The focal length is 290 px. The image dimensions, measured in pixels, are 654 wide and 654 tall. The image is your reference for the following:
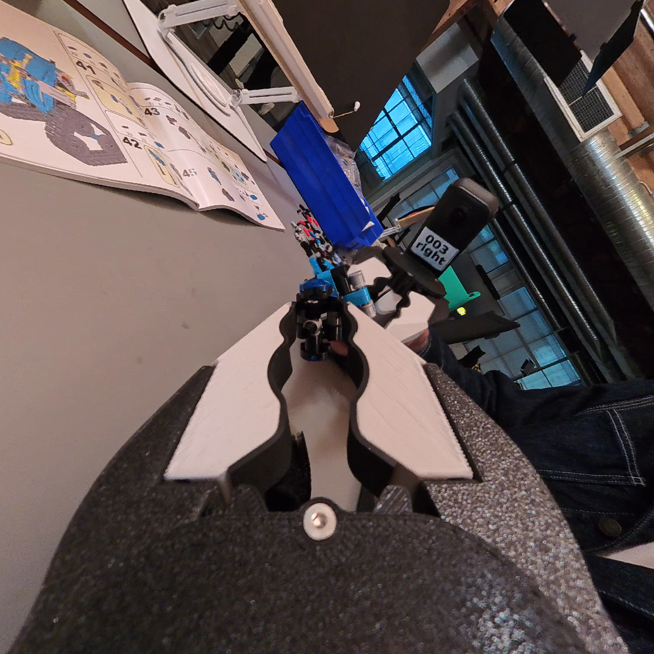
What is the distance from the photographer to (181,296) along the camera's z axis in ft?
0.620

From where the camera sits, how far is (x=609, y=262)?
12.850ft

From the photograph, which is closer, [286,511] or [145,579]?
[145,579]

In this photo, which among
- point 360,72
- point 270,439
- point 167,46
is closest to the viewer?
point 270,439

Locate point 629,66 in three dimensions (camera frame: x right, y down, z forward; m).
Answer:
(2.818, -2.426, 2.824)

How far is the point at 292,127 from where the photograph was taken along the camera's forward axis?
617 mm

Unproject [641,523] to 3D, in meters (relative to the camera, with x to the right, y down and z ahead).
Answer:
(0.265, 0.166, 0.245)

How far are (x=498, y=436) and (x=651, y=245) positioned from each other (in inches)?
165.44

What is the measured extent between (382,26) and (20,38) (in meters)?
0.488

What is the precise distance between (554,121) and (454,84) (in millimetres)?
2642

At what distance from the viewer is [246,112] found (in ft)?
2.049

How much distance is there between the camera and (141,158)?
0.209 m

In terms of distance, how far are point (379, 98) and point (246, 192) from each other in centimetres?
38.1

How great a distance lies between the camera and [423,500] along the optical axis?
6.2 cm

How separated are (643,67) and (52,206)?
4558 mm

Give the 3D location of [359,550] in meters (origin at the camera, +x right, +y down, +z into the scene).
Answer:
(0.005, 0.037, 0.047)

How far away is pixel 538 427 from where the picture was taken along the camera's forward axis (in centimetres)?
36.6

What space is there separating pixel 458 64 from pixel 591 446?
616.6 centimetres

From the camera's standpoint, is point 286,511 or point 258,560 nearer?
point 258,560

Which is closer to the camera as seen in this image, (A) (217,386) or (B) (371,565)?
(B) (371,565)

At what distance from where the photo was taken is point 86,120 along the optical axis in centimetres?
18.7

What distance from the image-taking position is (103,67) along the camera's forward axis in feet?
0.735

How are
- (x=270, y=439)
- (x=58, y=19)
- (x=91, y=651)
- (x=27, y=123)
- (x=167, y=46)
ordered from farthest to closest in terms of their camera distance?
1. (x=167, y=46)
2. (x=58, y=19)
3. (x=27, y=123)
4. (x=270, y=439)
5. (x=91, y=651)
